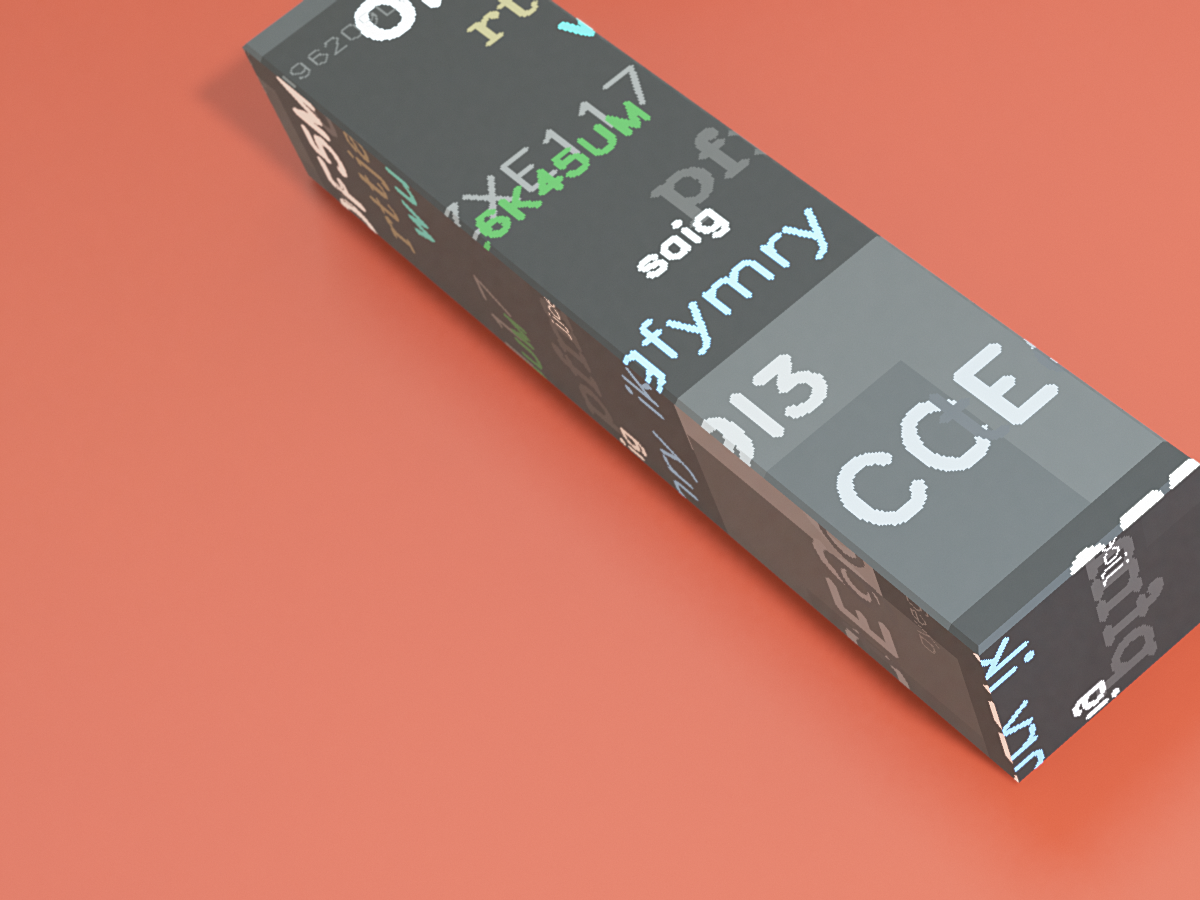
Prompt: How far is the spot at x=766, y=713 from me, looking through this camera? Tell me briefly.
Response: The spot at x=766, y=713 is at a depth of 43.7 cm.

Prompt: Which is closer: the spot at x=523, y=56, the spot at x=952, y=525? Use a full sentence.
Response: The spot at x=523, y=56 and the spot at x=952, y=525 differ in depth, and the closer of them is the spot at x=952, y=525.

Prompt: Report the point-to-point distance between the spot at x=603, y=358 and the spot at x=803, y=506. Use a full sentence.
Response: The actual distance between the spot at x=603, y=358 and the spot at x=803, y=506 is close to 5.0 cm.

Prompt: How far apart are the spot at x=568, y=138 and the spot at x=766, y=713 in real space, point to point? Use a full sentence.
Response: The distance of the spot at x=568, y=138 from the spot at x=766, y=713 is about 10.1 cm.

Prompt: How far is the spot at x=523, y=56 from the spot at x=952, y=525? Use a full sentence.
Response: The straight-line distance between the spot at x=523, y=56 and the spot at x=952, y=525 is 12.8 cm.

Prompt: distance from camera to the spot at x=568, y=138? Use a full sentence.
Response: In camera coordinates, the spot at x=568, y=138 has a depth of 47.2 cm.

